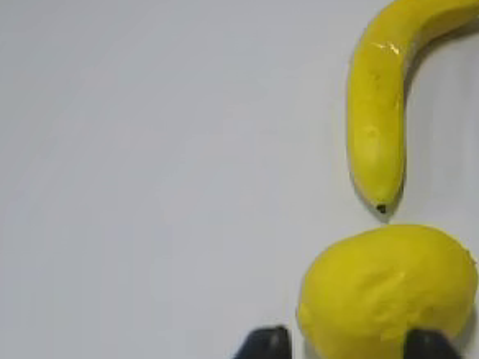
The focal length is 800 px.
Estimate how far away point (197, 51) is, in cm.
53.9
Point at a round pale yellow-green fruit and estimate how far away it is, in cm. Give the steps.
Pixel: (389, 299)
Edges: (306, 340), (466, 251)
Span in pixels = √((466 − 306)² + (340 − 251)²) = 183 px
True span ≈ 8.4 cm
Depth = focal length × true span ÷ span in pixels = 800 × 8.4 ÷ 183 = 36.7 cm
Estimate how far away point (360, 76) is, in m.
0.475
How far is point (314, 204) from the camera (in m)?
0.450
